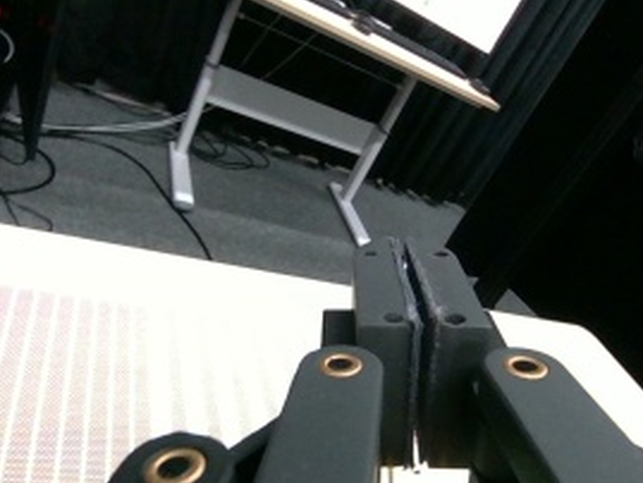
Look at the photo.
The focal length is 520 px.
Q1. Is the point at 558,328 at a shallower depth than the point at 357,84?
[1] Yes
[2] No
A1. 1

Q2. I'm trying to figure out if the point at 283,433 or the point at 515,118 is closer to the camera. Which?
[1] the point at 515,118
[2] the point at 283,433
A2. 2

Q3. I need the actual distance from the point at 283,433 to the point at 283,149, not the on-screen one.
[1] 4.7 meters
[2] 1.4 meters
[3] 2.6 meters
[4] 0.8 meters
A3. 3

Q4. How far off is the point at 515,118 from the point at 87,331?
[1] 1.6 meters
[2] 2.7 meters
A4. 2

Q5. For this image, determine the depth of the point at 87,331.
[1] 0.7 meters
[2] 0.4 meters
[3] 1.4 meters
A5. 2

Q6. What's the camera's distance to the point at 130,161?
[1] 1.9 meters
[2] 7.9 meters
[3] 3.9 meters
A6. 1

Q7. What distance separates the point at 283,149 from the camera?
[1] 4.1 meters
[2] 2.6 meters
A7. 2

